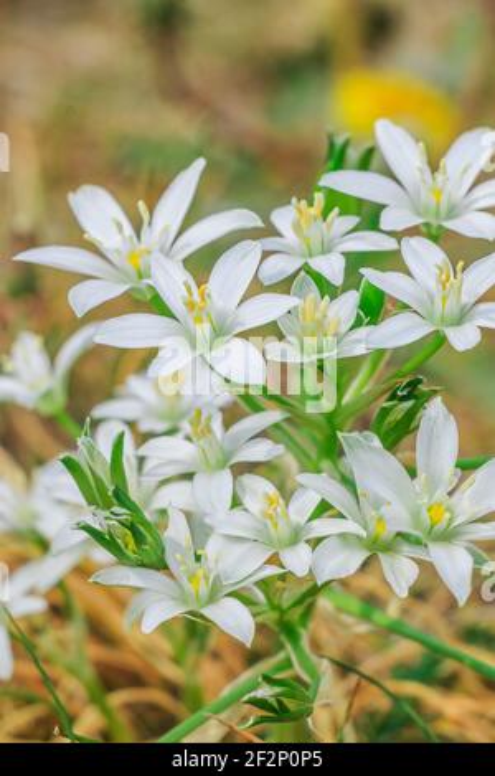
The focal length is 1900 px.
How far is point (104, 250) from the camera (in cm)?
31.0
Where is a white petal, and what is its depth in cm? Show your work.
Pixel: (71, 261)
Opposite edges: (17, 255), (119, 274)
Apparent size = sqrt((119 - 17)^2 + (274 - 255)^2) = 104 px
Actual size: about 1.7 cm
Depth = focal length * actual size / apparent size = 1900 * 1.7 / 104 = 31.1 cm
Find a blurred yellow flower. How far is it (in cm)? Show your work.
Pixel: (393, 104)
Opposite edges: (332, 91), (459, 119)
Apparent size = sqrt((459 - 332)^2 + (119 - 91)^2) = 130 px
Actual size: about 3.8 cm
Depth = focal length * actual size / apparent size = 1900 * 3.8 / 130 = 55.5 cm
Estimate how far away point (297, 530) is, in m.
0.29
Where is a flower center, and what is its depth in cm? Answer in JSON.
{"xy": [449, 288], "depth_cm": 29.2}
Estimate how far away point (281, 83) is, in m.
0.63
